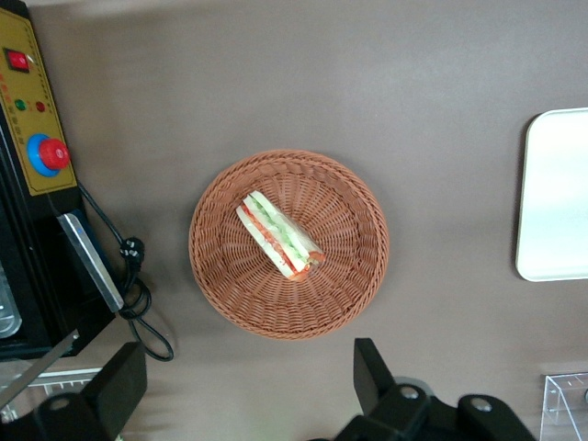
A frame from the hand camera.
<question>Find the sandwich and give the pixel.</question>
<answer>(279, 235)</answer>
